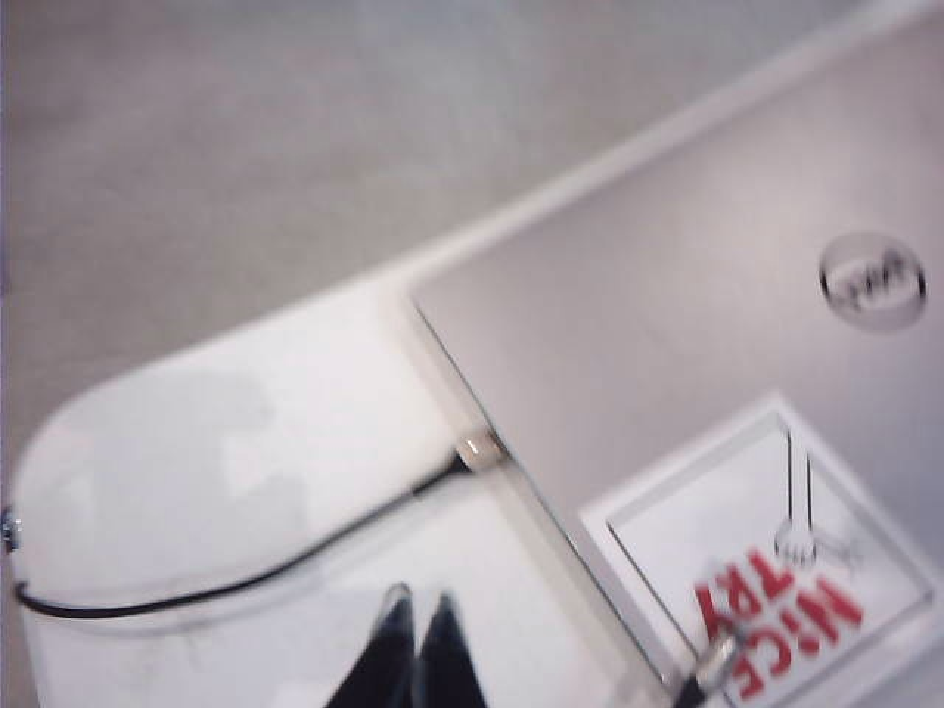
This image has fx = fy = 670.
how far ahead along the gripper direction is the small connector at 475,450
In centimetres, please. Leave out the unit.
15.5

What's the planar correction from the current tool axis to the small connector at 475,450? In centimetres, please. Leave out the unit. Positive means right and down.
0.4, 8.7

